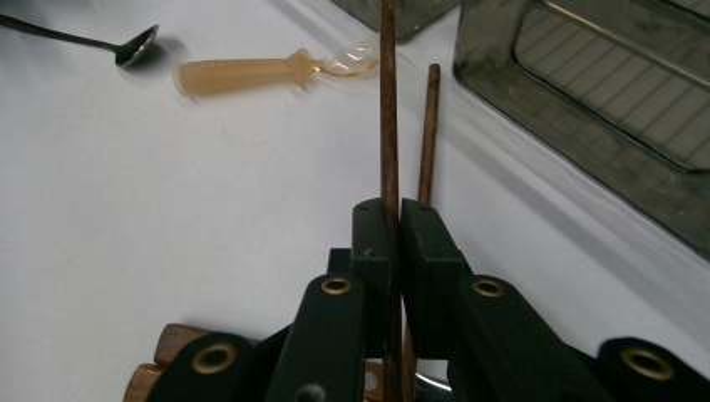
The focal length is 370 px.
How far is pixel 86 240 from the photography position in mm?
186

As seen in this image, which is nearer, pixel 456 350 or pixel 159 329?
pixel 456 350

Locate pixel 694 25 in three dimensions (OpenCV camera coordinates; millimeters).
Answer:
(93, -48, 99)

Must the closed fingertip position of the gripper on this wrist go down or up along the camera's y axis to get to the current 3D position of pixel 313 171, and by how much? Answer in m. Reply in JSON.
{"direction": "up", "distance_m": 0.021}

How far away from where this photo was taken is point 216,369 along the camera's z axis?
53 millimetres

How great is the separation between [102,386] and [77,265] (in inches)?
2.47

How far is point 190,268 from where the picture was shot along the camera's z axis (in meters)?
0.170

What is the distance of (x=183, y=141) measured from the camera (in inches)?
8.20

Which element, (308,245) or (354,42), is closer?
(308,245)

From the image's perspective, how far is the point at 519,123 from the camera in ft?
0.574

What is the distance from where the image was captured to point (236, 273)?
16.5 cm

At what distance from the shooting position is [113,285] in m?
0.171

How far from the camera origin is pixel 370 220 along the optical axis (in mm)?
89

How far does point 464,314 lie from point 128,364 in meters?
0.153

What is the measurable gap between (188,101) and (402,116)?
13.2cm

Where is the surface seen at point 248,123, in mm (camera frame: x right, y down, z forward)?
(-61, -45, 208)

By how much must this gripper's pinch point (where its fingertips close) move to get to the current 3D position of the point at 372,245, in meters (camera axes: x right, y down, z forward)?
(-0.005, 0.003, -0.034)

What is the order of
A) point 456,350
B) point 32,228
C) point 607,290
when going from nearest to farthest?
point 456,350 < point 607,290 < point 32,228

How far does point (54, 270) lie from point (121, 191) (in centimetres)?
4.9

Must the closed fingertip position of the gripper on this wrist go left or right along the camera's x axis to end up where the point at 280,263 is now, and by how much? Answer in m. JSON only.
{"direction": "left", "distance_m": 0.042}

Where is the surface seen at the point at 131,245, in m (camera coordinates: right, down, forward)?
(-0.111, 0.022, 0.180)

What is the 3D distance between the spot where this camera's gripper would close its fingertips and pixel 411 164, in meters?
0.074

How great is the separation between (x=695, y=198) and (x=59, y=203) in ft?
0.961

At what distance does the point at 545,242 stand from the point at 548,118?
54 millimetres

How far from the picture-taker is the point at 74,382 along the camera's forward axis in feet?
0.499

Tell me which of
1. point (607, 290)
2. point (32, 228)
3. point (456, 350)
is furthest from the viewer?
point (32, 228)
